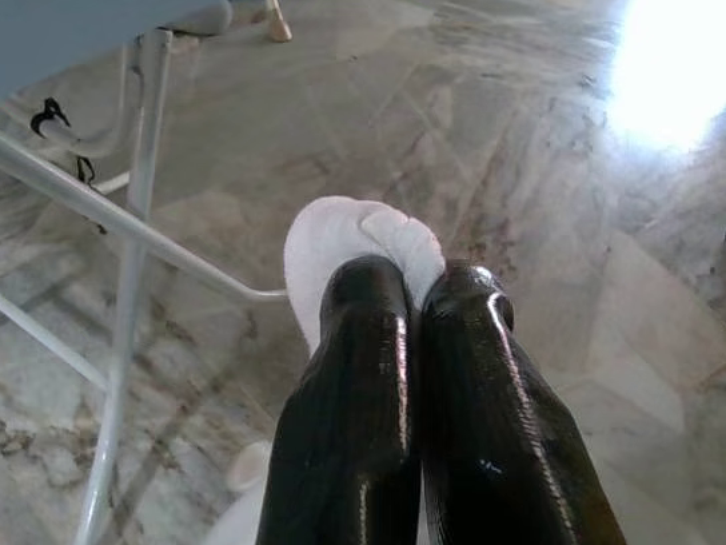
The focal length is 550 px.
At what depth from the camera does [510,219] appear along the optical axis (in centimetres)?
113.2

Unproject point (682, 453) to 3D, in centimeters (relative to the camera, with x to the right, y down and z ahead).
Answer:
(50.5, 28.6, 85.2)

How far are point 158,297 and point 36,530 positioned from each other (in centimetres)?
38.7

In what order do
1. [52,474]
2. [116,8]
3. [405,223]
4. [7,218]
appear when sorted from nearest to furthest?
[405,223], [116,8], [52,474], [7,218]

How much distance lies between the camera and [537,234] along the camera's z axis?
43.65 inches

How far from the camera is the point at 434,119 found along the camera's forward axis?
1332 millimetres

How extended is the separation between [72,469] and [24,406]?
0.456ft

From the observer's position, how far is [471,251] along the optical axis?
1.071m

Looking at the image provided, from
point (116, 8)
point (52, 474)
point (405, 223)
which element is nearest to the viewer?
point (405, 223)

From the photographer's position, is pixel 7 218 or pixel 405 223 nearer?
pixel 405 223

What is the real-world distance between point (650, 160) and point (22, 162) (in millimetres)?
1296

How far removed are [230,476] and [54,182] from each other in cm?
50.2

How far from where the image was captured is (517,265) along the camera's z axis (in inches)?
41.54

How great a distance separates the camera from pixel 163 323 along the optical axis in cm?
94.2

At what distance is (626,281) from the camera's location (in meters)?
1.045

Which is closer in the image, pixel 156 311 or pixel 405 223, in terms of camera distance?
pixel 405 223

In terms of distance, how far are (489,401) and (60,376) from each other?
0.969 meters

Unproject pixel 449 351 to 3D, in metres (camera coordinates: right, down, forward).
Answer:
(0.011, 0.010, 0.069)

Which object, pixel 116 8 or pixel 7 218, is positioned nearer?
pixel 116 8

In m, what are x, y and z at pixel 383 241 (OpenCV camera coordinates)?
(0.004, -0.006, 0.098)

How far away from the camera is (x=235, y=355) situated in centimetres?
91.3

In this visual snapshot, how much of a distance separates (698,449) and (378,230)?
3.178 ft

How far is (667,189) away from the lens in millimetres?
1221
